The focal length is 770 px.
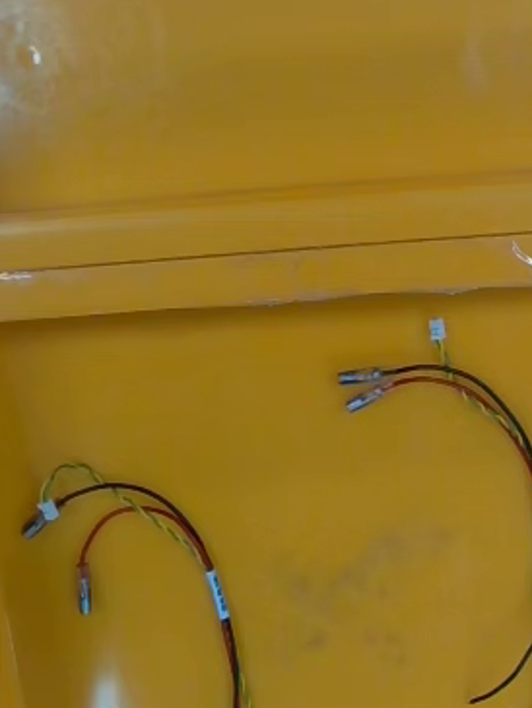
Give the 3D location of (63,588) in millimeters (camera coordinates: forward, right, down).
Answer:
(338, -89, 103)

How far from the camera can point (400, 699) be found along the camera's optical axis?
0.337 metres

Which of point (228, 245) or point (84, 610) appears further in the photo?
point (84, 610)

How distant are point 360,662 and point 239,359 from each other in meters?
0.148

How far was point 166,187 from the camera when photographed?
11.82 inches

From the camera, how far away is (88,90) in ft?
0.969

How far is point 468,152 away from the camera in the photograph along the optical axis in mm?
289

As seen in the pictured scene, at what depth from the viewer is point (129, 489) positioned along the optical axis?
32.7 centimetres

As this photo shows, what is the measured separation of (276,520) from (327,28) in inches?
7.67

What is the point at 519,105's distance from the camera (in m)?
0.284

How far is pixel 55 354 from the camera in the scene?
0.318 metres

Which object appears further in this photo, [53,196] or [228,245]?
[53,196]

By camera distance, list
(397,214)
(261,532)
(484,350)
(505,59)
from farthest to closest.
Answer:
(261,532) → (484,350) → (505,59) → (397,214)

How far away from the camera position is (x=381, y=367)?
1.009 ft

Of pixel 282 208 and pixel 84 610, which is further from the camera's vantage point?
pixel 84 610

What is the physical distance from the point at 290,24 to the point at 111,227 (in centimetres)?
10.8

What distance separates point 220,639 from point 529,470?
0.506ft

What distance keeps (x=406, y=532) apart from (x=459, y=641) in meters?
0.058

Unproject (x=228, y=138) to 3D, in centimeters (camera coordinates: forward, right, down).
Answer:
(29.5, -1.4, -8.1)

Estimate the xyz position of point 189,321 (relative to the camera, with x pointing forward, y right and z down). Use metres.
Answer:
(0.310, -0.030, -0.013)

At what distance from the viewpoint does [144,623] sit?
0.338 meters

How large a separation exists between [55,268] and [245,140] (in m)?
0.093

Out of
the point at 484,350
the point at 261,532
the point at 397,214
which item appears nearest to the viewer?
the point at 397,214
